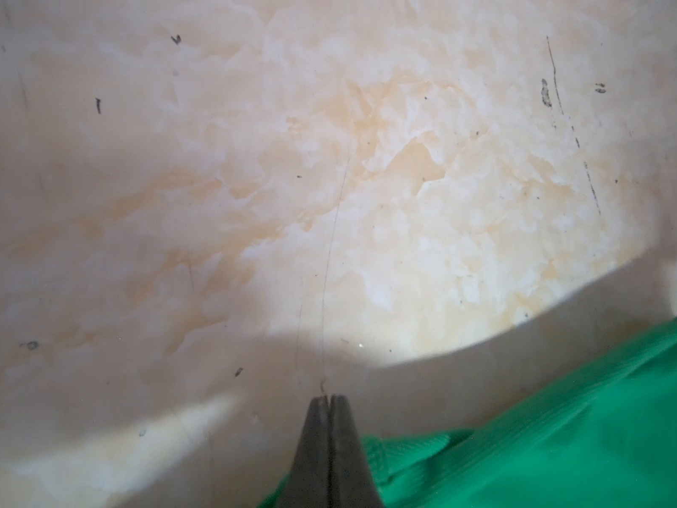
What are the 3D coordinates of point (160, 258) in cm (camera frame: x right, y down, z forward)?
(-7.9, 0.2, 12.2)

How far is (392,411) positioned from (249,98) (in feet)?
0.56

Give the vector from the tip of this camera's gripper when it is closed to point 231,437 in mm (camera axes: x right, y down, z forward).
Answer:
(-43, 25, 30)

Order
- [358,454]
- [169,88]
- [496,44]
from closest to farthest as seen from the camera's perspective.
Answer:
[358,454] < [169,88] < [496,44]

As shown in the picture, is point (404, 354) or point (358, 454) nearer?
point (358, 454)

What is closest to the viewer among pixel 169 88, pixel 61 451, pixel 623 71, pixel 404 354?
pixel 61 451

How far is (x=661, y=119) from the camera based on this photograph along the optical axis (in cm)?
29.2

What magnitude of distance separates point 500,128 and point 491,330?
13.3 centimetres

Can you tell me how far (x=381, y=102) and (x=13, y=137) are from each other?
175mm

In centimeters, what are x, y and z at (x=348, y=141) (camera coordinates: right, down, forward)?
(0.6, -6.0, 16.3)

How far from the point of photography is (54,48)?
11.6 centimetres

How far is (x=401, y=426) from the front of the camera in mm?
154

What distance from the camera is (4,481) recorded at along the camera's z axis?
0.10 m

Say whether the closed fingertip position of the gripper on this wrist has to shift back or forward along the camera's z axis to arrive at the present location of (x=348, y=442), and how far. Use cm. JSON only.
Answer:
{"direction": "back", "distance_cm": 2.2}

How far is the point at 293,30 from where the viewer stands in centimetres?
15.9

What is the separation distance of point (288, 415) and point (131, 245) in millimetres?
100

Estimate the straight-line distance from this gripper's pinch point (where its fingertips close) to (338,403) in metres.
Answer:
0.01

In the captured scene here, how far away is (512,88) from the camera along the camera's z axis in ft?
0.72

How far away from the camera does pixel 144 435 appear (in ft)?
0.37

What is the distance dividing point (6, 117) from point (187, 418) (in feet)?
0.44

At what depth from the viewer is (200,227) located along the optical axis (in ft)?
0.42

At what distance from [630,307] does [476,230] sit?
0.527 ft

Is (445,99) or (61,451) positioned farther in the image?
(445,99)

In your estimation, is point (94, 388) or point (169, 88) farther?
point (169, 88)

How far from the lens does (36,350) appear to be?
0.10 meters

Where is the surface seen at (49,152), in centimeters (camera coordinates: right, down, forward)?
(-11.9, -3.9, 11.2)

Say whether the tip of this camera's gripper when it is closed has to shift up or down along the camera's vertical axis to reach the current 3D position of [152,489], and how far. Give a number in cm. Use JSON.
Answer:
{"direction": "down", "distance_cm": 3.8}
